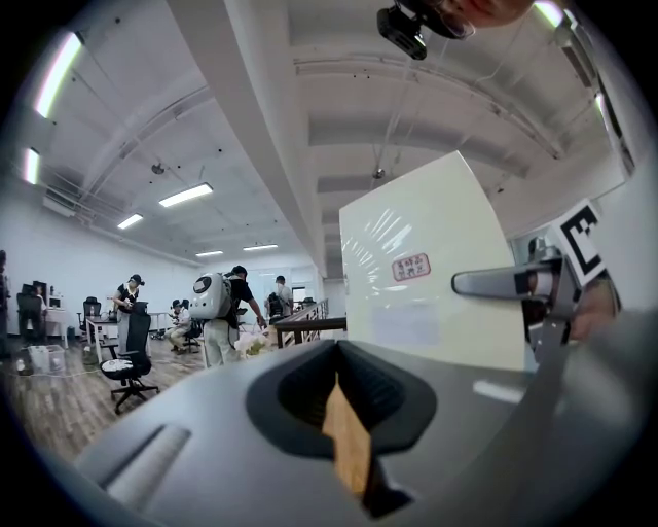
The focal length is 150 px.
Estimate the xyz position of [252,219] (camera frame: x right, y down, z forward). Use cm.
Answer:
(-254.8, -139.1, 455.7)

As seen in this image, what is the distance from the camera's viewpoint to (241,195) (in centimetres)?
330.6

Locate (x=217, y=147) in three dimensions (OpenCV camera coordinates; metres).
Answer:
(-1.928, -1.947, 1.896)

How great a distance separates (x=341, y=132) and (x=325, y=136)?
278mm

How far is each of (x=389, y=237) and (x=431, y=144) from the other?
128.15 inches

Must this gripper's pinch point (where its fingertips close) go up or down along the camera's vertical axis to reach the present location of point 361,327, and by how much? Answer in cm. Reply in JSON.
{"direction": "down", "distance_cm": 5.8}

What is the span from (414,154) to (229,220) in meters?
5.262

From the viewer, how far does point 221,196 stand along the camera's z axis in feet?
10.352

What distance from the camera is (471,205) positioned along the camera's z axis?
14.6cm

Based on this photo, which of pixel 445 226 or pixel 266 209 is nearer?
pixel 445 226

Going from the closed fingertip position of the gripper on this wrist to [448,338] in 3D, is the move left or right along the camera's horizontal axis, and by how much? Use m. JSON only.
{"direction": "right", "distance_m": 0.130}

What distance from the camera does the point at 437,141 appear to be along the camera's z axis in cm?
207.7

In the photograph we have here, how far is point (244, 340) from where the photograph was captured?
0.571 meters

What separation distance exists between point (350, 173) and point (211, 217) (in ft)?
13.812

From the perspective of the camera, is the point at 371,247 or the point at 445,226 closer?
the point at 445,226

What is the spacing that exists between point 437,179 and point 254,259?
6.344 m

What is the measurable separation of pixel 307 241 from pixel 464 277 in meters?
2.669

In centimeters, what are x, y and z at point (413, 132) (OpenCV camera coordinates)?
(141.0, -225.8, 201.4)

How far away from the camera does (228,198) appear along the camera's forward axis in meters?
3.313

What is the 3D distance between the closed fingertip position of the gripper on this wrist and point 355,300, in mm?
161

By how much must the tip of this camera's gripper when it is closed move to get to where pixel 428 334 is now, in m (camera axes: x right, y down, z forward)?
(0.113, 0.036, 0.058)

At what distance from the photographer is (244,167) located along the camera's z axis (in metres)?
2.500

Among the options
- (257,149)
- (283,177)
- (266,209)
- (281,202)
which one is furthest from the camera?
(266,209)

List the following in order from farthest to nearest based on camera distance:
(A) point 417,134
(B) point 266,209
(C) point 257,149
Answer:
(B) point 266,209 → (A) point 417,134 → (C) point 257,149

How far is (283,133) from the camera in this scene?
986mm

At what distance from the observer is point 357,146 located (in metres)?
2.428
